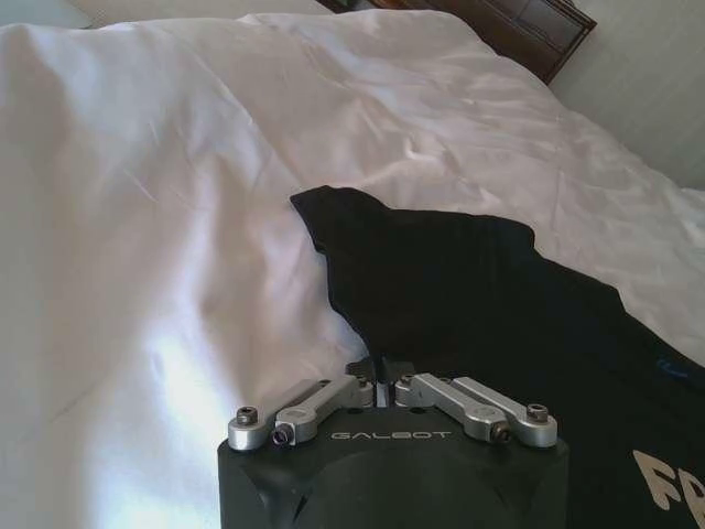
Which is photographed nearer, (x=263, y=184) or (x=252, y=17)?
(x=263, y=184)

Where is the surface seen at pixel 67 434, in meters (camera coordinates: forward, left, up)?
(0.165, 0.110, -0.063)

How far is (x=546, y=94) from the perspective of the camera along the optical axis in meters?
1.261

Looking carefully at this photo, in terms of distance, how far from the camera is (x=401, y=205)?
39.1cm

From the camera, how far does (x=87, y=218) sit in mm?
223

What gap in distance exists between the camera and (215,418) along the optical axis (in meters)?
0.185

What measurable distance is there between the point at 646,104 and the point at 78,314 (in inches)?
144.23

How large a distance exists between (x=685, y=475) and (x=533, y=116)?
78.2 cm

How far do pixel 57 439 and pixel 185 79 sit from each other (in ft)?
0.827

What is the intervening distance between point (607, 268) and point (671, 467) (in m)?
0.265

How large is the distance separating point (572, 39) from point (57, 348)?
307.4 cm

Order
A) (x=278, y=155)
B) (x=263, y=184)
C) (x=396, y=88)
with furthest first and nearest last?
(x=396, y=88) > (x=278, y=155) > (x=263, y=184)

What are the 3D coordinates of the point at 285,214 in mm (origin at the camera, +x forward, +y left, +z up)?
(314, 49, 41)

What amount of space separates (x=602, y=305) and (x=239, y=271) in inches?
14.32

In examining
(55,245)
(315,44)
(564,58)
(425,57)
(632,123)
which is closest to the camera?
(55,245)

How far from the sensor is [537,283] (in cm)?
40.3

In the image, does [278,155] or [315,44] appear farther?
[315,44]

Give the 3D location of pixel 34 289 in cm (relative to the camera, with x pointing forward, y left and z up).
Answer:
(18.8, 13.9, -0.8)

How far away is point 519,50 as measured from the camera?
2.651 meters

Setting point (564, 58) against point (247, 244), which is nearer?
point (247, 244)

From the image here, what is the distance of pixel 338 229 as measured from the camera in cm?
31.7

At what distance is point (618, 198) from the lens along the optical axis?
820mm

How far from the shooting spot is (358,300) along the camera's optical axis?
0.279m
